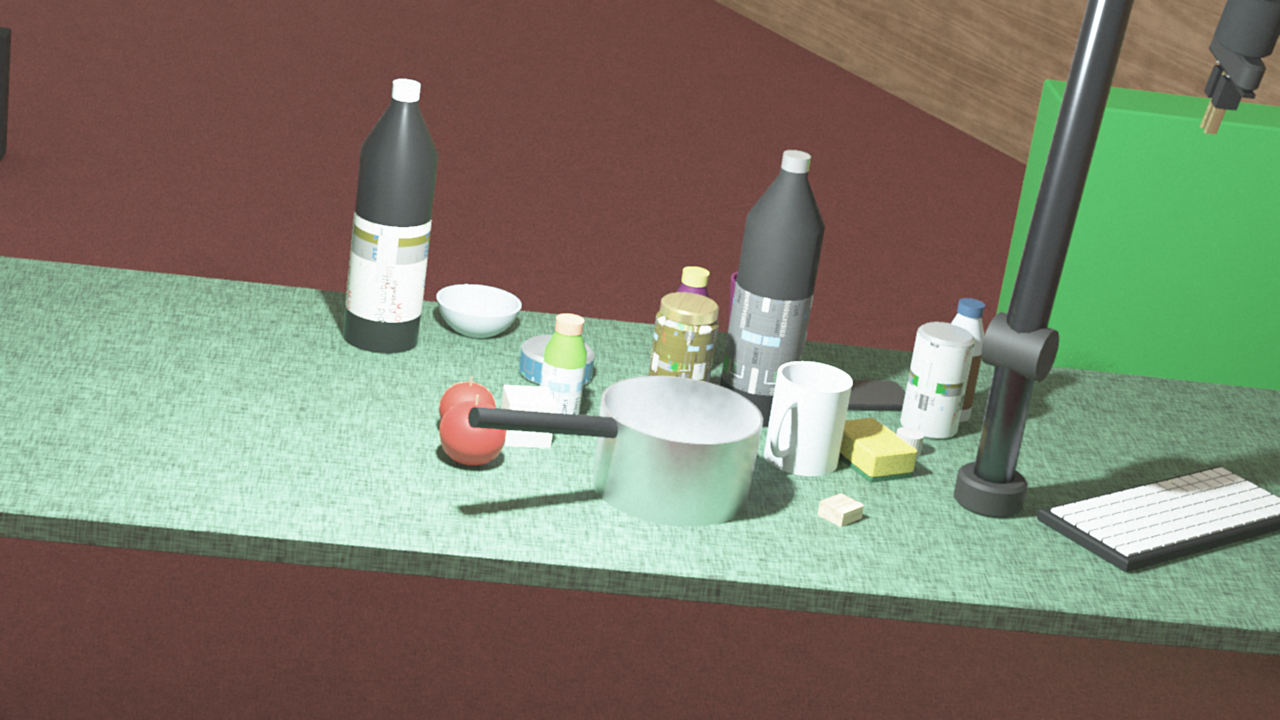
i need the depth for the bottle at pixel [565, 364]
Round it. Write numbers in words. Two hundred sixty-nine centimetres
Depth check: which is nearer the camera, the bowl at pixel [478, 309] or the block at pixel [841, 510]? The block
Please compare point [810, 356] and point [745, 429] and say which is nearer to the camera. Point [745, 429]
Is point [1039, 246] less than 600 centimetres from the camera? (Y/N) Y
What's the camera's distance to point [169, 343]? Round it. Write numbers in words. Two hundred eighty centimetres
